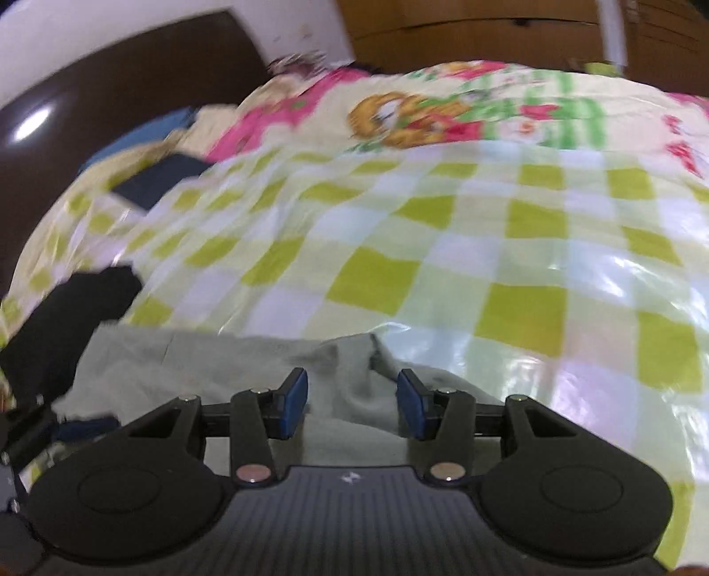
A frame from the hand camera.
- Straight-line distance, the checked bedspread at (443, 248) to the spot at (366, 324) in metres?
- About 0.094 metres.
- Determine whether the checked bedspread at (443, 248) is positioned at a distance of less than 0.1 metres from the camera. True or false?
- False.
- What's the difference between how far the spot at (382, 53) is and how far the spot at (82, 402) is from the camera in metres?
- About 1.561 metres.
